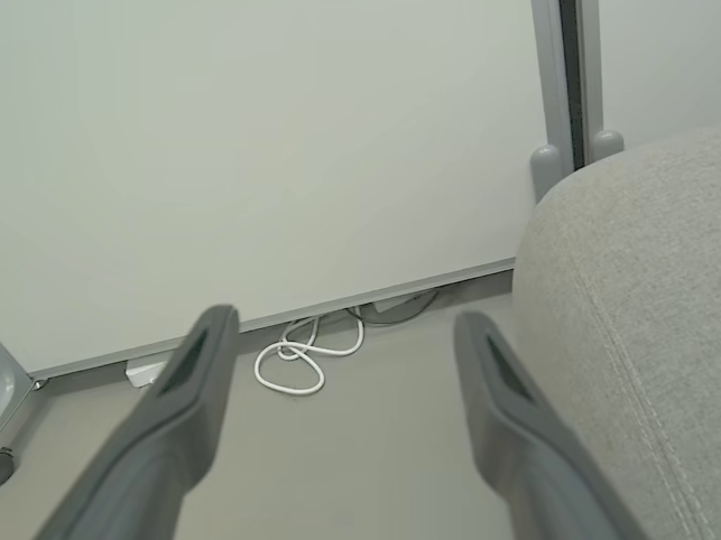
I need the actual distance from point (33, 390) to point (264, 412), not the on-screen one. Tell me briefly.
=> About 552 mm apart.
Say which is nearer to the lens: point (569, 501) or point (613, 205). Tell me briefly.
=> Going with point (569, 501).
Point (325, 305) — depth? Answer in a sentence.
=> It's 868 mm away.
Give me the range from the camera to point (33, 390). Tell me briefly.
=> 1045 mm from the camera.
